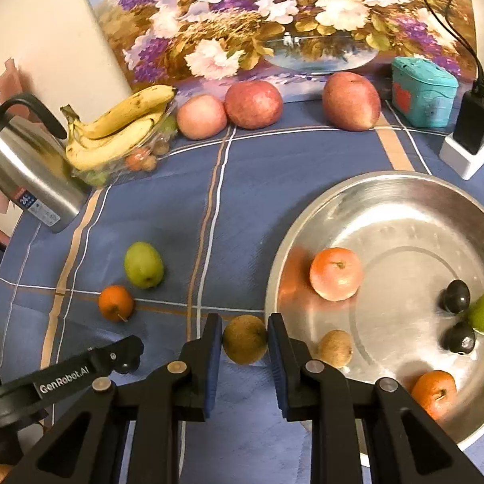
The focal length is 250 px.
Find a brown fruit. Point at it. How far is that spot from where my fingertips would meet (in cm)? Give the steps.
Where the fingertips would meet: at (243, 325), depth ≈ 12.9 cm
Brown fruit: at (245, 344), depth ≈ 11.7 cm
Forward = object depth - fingertip depth = 11.7 - 12.9 = -1.2 cm
Right of the fingertips ≈ 0.1 cm
Down from the fingertips ≈ 0.7 cm
Straight-line distance = √(forward² + right² + down²) = √((-1.2)² + 0.1² + 0.7²) = 1.4 cm
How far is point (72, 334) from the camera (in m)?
0.239
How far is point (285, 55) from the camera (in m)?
0.256
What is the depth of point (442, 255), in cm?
16.3
